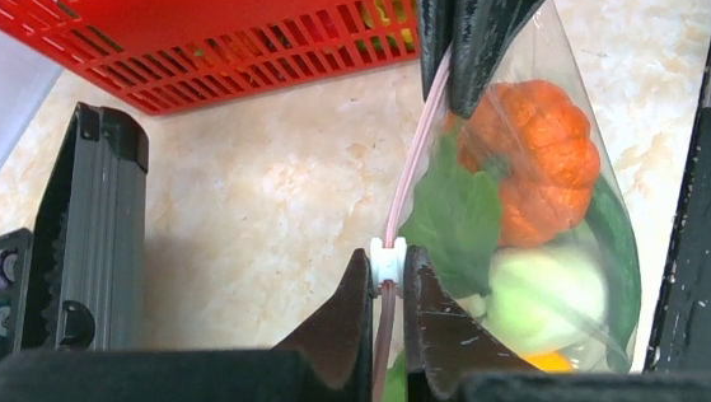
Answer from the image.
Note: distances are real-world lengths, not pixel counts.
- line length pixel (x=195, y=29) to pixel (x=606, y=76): 14.1 inches
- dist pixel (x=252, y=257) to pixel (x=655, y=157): 14.1 inches
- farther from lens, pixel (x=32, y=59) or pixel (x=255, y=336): pixel (x=32, y=59)
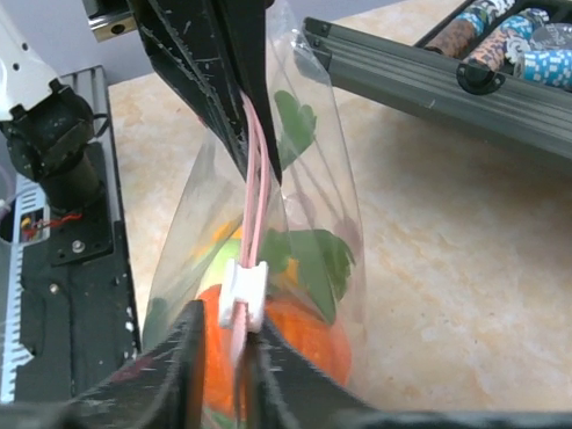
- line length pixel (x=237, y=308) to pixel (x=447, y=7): 31.0 inches
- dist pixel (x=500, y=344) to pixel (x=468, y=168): 8.3 inches
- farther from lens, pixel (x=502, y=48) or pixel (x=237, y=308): pixel (x=502, y=48)
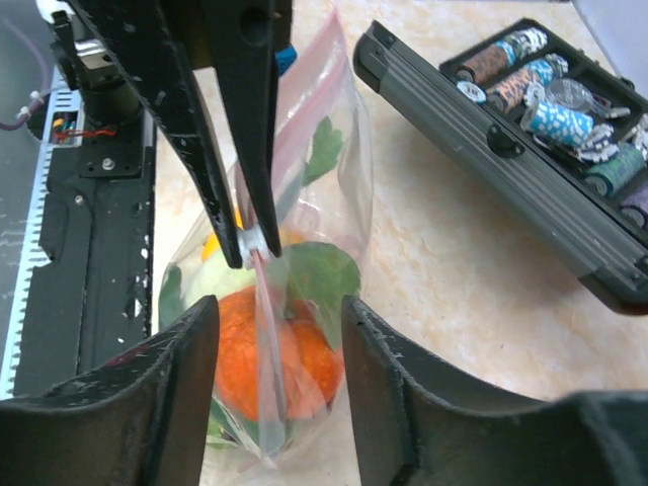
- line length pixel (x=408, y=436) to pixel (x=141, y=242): 17.5 inches
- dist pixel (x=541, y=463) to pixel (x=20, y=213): 21.2 inches
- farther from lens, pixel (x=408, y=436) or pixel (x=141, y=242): pixel (x=141, y=242)
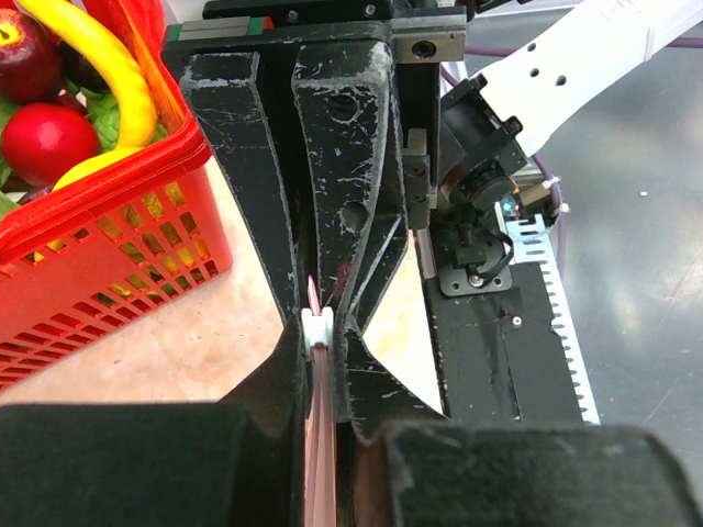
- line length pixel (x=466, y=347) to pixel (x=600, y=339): 4.8 inches
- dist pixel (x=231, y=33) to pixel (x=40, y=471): 4.5 inches
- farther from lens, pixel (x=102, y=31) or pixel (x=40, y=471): pixel (x=102, y=31)
